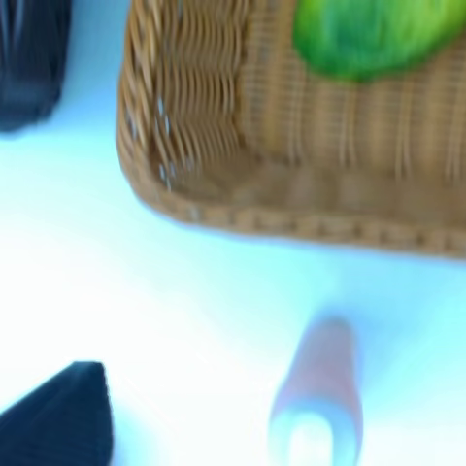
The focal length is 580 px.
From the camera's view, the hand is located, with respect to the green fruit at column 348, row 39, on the left.
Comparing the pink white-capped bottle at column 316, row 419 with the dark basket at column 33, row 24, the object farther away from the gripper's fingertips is the dark basket.
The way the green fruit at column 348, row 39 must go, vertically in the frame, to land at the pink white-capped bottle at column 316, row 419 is down.
